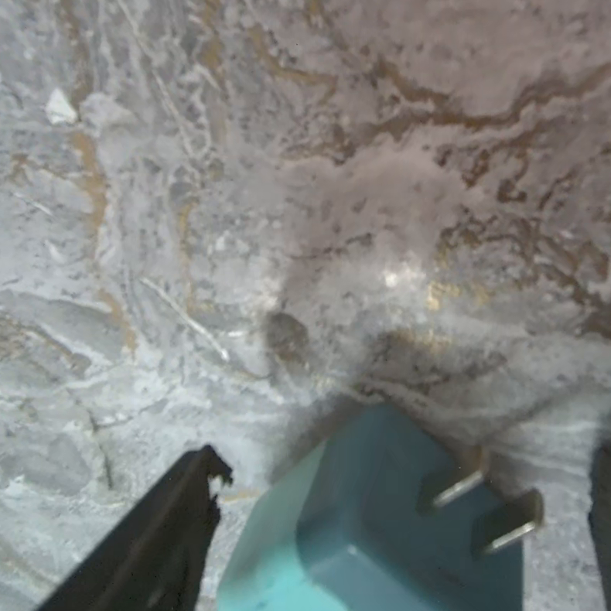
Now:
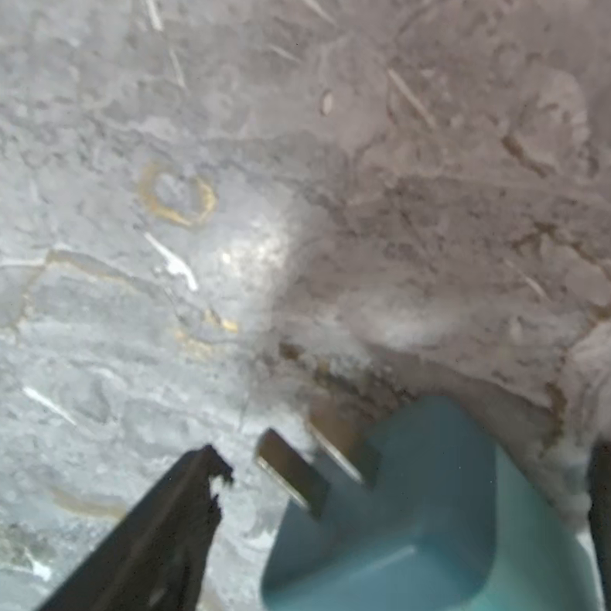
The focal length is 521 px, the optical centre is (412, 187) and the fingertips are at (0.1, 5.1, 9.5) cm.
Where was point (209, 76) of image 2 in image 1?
out of view
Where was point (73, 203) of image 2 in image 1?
out of view
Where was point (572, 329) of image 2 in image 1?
[86, 239]
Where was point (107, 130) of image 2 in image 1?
out of view
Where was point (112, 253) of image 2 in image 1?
out of view
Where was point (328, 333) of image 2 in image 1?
out of view
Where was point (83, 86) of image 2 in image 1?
out of view
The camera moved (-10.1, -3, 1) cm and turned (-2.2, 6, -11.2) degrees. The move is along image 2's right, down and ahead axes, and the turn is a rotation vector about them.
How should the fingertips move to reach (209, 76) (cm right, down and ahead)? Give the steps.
Match in image 1: out of view, so can't triangulate
Depth by eye ≈ 8.0 cm
Right of the camera = (x - centre x) * depth / focal length = (209 - 412) * 8.0 / 521 = -3.1 cm
Down from the camera = (y - centre y) * depth / focal length = (76 - 187) * 8.0 / 521 = -1.7 cm
Offset = (right, down, depth) - fingertips = (-3.1, -1.7, 8.0) - (0.1, 5.1, 9.5) = (-3.2, -6.8, -1.5) cm
Between the fingers? no
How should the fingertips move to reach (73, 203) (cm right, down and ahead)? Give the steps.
Match in image 1: out of view, so can't triangulate
Depth by eye ≈ 9.4 cm
Right of the camera = (x - centre x) * depth / focal length = (73 - 412) * 9.4 / 521 = -6.1 cm
Down from the camera = (y - centre y) * depth / focal length = (203 - 187) * 9.4 / 521 = 0.3 cm
Offset = (right, down, depth) - fingertips = (-6.1, 0.3, 9.4) - (0.1, 5.1, 9.5) = (-6.2, -4.8, -0.1) cm
Between the fingers? no
